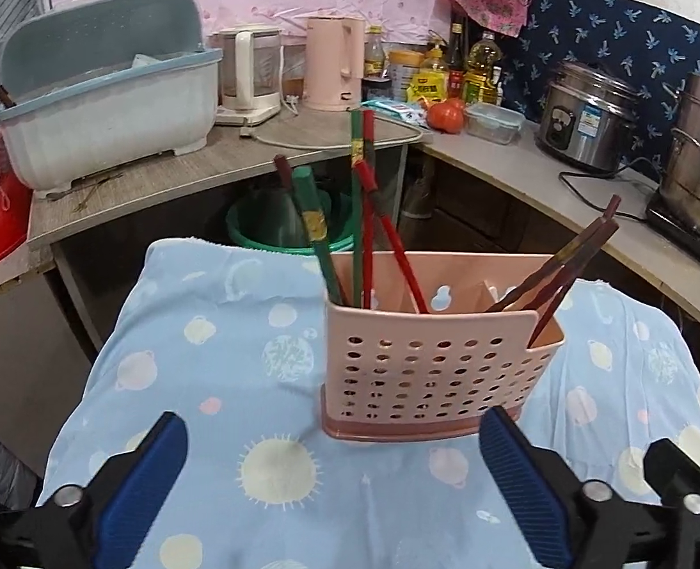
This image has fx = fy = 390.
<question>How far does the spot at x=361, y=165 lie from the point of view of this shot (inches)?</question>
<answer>9.4 inches</answer>
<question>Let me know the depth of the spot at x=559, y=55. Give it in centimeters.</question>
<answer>97.0 centimeters</answer>
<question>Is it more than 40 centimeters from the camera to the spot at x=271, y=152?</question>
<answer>yep</answer>
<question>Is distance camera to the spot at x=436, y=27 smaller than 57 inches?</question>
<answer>yep</answer>
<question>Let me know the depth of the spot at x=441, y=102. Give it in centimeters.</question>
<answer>91.2 centimeters</answer>
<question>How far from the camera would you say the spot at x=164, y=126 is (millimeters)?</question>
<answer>571 millimeters</answer>
